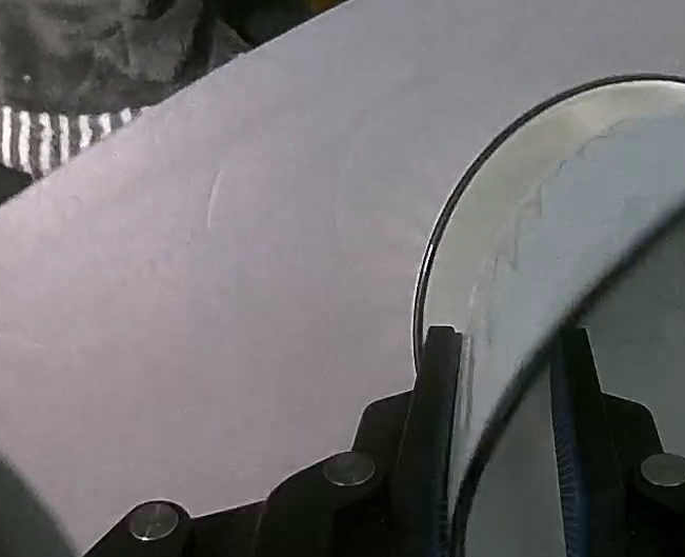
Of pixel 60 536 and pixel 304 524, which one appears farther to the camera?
pixel 60 536

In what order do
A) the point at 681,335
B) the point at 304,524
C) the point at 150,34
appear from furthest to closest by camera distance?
1. the point at 150,34
2. the point at 681,335
3. the point at 304,524

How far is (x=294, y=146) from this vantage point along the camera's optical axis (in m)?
0.183

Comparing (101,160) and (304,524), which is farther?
(101,160)

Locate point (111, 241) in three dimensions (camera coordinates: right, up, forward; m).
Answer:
(-0.070, 0.009, 0.188)

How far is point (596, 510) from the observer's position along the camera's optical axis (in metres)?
0.072

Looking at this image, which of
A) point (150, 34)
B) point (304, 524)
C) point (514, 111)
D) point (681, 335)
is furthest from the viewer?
point (150, 34)

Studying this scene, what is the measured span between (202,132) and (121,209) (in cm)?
3.4

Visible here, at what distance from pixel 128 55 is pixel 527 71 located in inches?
10.83

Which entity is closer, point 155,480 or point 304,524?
point 304,524

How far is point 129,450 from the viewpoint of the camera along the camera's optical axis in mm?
194

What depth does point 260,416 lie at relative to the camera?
0.191 m

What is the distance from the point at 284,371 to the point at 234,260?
0.035 m

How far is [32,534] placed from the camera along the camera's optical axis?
0.656ft

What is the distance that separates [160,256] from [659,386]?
0.138 m

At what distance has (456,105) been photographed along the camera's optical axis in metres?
0.180

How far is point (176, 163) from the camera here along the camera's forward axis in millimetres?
185

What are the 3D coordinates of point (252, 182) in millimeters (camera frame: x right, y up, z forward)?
(-26, 27, 185)

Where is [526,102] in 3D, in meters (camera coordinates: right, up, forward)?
(0.053, 0.051, 0.179)

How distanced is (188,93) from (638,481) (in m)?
0.159

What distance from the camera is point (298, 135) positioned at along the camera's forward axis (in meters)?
0.183

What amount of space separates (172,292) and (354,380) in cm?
5.9

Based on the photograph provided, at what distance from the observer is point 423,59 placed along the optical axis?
0.179m
